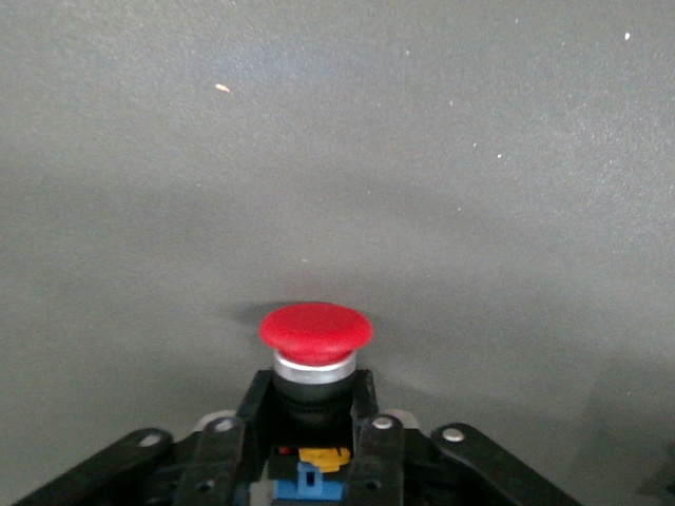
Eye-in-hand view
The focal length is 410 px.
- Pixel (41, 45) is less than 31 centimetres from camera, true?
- yes
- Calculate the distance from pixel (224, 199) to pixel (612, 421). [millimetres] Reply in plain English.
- Between pixel (224, 199) and pixel (612, 421), the distance is 183 millimetres.
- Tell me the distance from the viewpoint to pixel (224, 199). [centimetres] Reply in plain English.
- The estimated depth of pixel (224, 199) from the camera is 15.4 centimetres.
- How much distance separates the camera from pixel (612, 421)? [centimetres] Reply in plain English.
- Pixel (612, 421) has a depth from the camera of 17.0 centimetres.
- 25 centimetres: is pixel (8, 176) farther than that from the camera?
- no
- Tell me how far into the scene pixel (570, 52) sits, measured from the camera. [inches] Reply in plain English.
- Pixel (570, 52) lies at roughly 5.6 inches from the camera.
